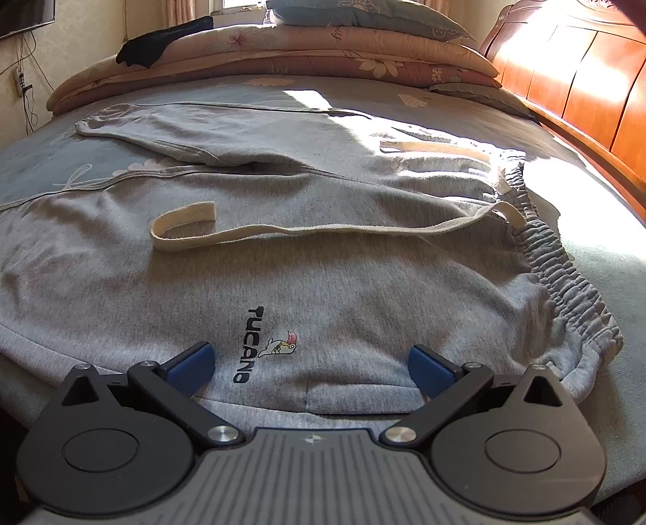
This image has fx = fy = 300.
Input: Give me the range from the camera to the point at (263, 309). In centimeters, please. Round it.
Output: Maybe 17 centimeters.
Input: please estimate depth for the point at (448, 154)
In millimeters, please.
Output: Close to 314 millimeters.
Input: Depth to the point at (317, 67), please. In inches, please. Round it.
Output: Roughly 33 inches.
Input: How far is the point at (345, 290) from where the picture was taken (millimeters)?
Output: Close to 178 millimeters.
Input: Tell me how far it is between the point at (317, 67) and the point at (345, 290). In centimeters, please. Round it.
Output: Roughly 97 centimeters.
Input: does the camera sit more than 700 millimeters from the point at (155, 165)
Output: no
